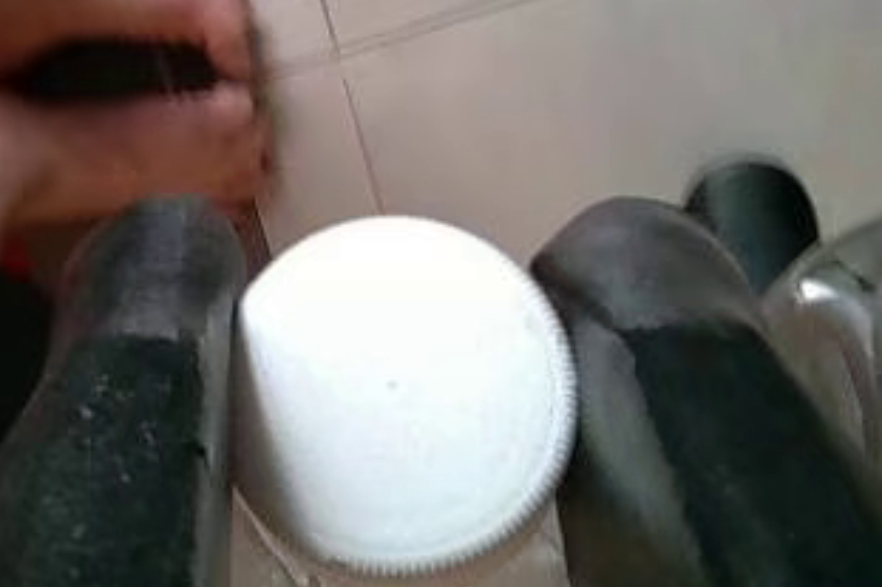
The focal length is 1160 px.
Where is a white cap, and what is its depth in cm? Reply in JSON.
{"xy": [404, 406], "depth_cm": 8.4}
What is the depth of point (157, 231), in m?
0.090
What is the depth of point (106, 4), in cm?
66.3
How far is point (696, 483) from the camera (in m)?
0.063
